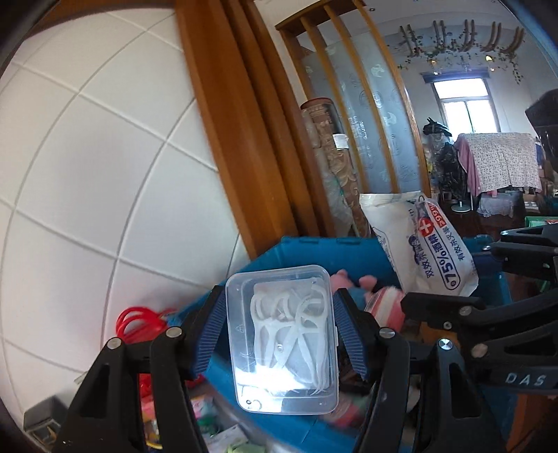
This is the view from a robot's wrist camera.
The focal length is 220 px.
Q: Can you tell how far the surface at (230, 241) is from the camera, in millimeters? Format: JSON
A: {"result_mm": 817}
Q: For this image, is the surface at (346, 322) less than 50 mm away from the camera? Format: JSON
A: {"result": false}
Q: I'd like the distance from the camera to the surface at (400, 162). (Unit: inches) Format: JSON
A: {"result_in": 43.7}
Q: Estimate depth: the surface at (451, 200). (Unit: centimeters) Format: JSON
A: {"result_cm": 262.4}
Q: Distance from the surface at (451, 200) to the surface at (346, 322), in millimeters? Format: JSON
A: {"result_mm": 3839}
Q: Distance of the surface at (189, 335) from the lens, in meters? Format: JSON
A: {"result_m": 0.076}
